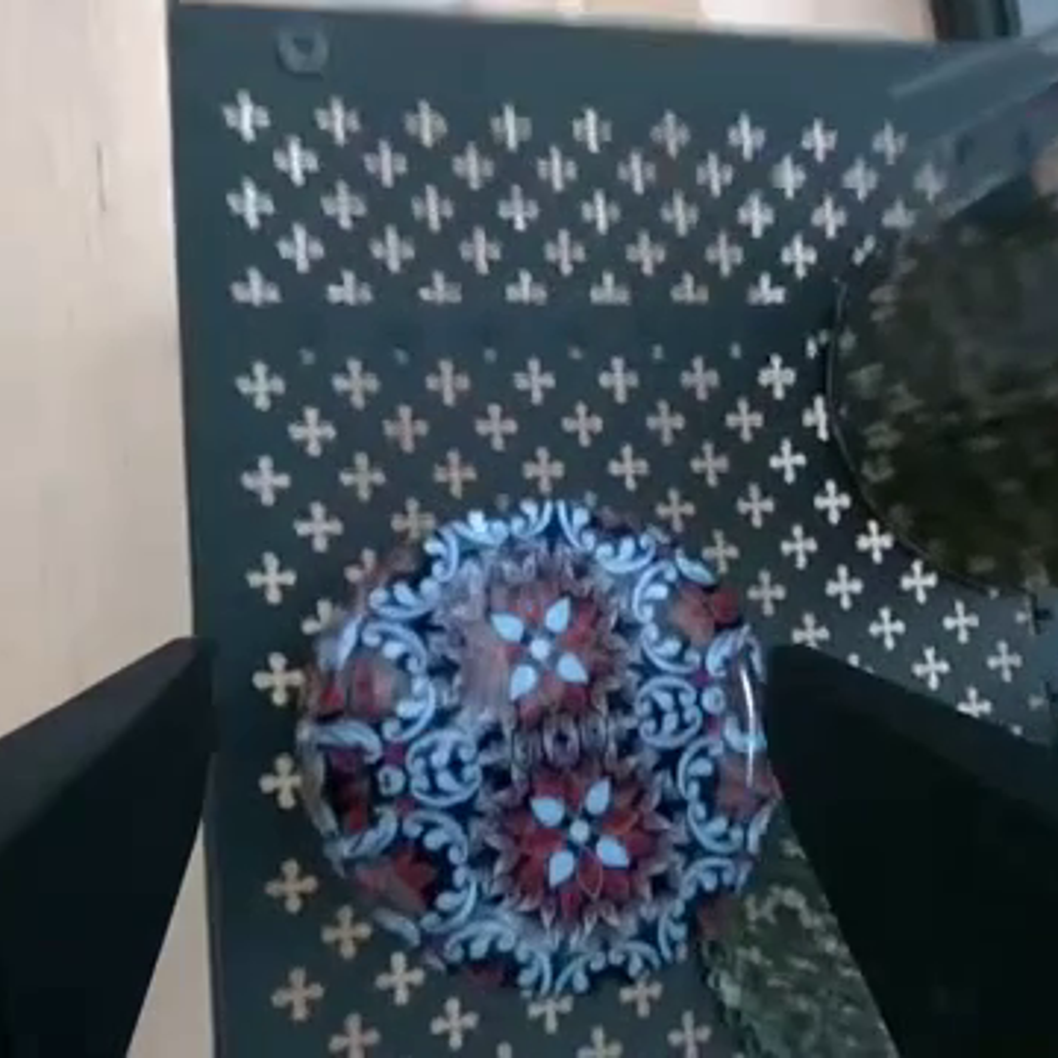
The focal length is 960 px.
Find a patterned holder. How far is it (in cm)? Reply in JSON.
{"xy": [536, 747], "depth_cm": 11.8}
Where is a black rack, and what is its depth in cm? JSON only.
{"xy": [354, 324], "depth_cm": 16.4}
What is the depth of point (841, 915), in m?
0.092
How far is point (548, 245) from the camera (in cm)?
17.3
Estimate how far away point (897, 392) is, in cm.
16.5
